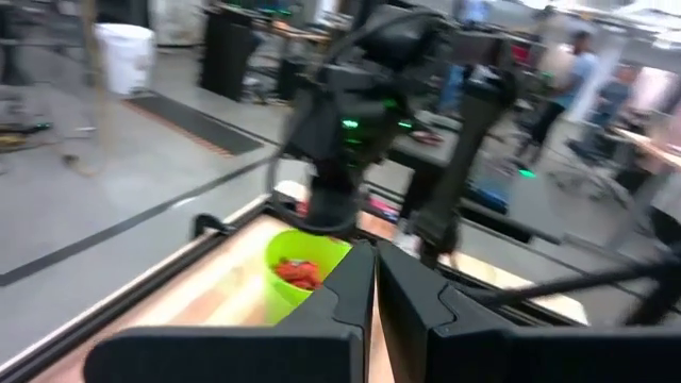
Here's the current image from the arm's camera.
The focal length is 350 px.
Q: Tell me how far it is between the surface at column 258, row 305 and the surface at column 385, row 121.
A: 1.2 ft
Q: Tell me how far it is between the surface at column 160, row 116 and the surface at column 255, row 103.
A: 4.3 ft
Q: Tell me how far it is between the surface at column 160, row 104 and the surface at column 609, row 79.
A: 16.8 ft
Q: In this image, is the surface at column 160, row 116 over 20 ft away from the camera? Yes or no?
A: no
